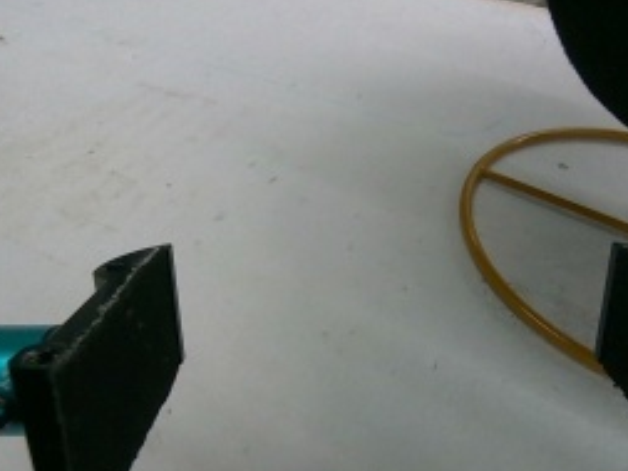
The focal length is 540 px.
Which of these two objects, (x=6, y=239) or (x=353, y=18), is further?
(x=353, y=18)

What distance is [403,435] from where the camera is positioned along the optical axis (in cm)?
15.2

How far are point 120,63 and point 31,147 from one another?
0.09 metres

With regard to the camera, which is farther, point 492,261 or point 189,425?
point 492,261

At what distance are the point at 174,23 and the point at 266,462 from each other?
306 millimetres

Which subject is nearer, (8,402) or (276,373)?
(8,402)

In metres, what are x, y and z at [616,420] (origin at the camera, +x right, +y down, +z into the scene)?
(0.090, 0.055, 0.156)

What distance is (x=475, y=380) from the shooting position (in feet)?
0.54

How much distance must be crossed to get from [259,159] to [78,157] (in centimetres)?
8.2

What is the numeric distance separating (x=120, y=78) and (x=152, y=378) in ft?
0.83

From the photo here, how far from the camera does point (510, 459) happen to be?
14.7 centimetres

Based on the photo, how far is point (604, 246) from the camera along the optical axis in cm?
21.1

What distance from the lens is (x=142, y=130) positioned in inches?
10.45

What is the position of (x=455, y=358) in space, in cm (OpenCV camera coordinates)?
(4.6, 4.0, 17.2)

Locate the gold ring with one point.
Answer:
(552, 234)

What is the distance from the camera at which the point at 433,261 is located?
204 millimetres

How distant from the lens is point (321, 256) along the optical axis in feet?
0.67

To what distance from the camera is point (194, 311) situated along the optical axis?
0.18 metres
